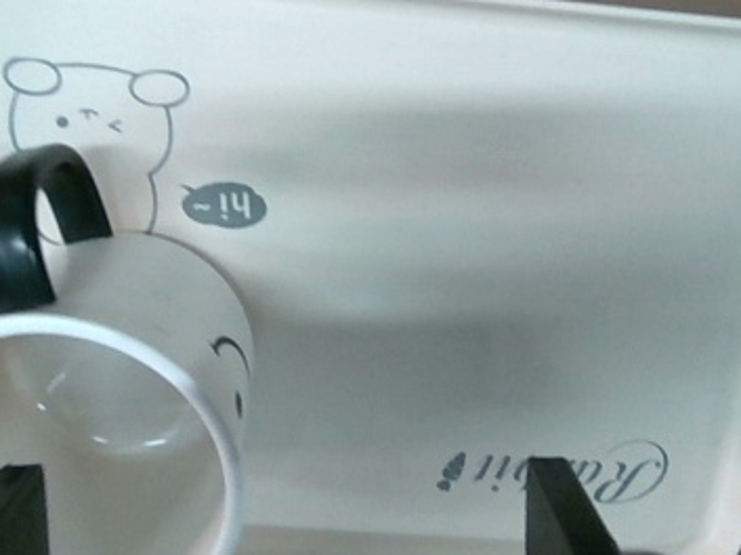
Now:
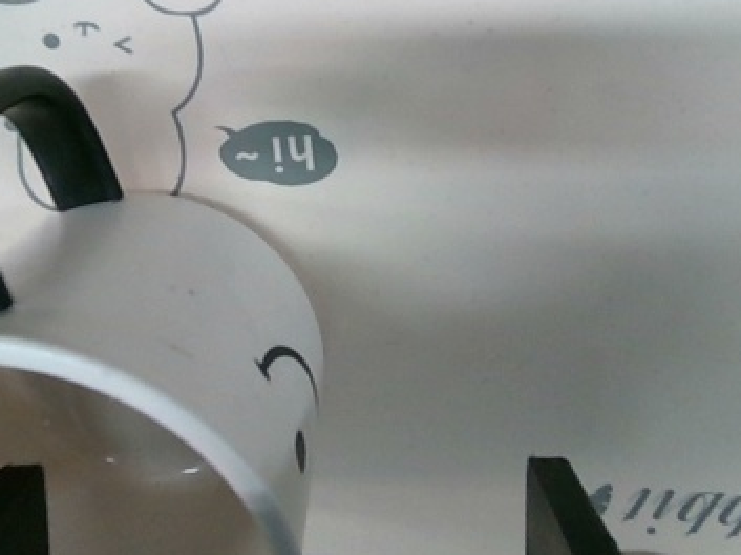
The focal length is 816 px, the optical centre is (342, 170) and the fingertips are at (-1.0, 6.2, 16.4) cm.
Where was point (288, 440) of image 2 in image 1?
[231, 395]
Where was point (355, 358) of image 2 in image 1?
[275, 355]
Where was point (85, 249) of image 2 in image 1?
[91, 268]
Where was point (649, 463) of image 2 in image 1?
[493, 435]
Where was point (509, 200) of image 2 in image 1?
[389, 240]
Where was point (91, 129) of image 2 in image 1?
[93, 186]
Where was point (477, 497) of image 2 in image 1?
[369, 464]
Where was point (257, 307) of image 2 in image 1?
[210, 310]
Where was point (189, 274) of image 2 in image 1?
[165, 285]
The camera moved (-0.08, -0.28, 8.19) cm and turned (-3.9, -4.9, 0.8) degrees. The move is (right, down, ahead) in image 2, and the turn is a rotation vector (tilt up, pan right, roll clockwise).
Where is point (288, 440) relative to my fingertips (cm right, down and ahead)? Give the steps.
Match in image 1: (231, 395)
Lens distortion: small
Without the rotation = (231, 395) rotated by (3.9, 4.9, -0.8) degrees = (305, 336)
Disparity in y = 336 - 440 = -104 px
Pixels from centre = 336 - 170 = 166 px
Depth = (focal length · move down - pixels from centre · move ahead) / disparity = (816 · (-0.28) - 166 · 8.19) / (-104) = (-228.48 - 1359.54) / (-104) = -1588.02 / (-104) = 15.3 cm
Right of the camera = (x - centre x) · depth / focal length = (288 - 342) · 15.3 / 816 = -1.0 cm
Down from the camera = (y - centre y) · depth / focal length = (440 - 170) · 15.3 / 816 = 5.1 cm
Offset = (right, down, depth) - fingertips = (-1.0, 5.1, 15.3) - (-1.0, 6.2, 16.4) = (0.0, -1.1, -1.1) cm
If I closed now, would that point be between the fingertips? maybe
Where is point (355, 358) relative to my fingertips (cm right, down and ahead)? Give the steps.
Match in image 1: (275, 355)
Lens distortion: small
Without the rotation = (275, 355) rotated by (3.9, 4.9, -0.8) degrees = (348, 297)
Disparity in y = 297 - 358 = -61 px
Pixels from centre = 297 - 170 = 127 px
Depth = (focal length · move down - pixels from centre · move ahead) / disparity = (816 · (-0.28) - 127 · 8.19) / (-61) = (-228.48 - 1040.13) / (-61) = -1268.61 / (-61) = 20.8 cm
Right of the camera = (x - centre x) · depth / focal length = (355 - 342) · 20.8 / 816 = 0.3 cm
Down from the camera = (y - centre y) · depth / focal length = (358 - 170) · 20.8 / 816 = 4.8 cm
Offset = (right, down, depth) - fingertips = (0.3, 4.8, 20.8) - (-1.0, 6.2, 16.4) = (1.3, -1.4, 4.4) cm
If I closed now, would that point be between the fingertips? no
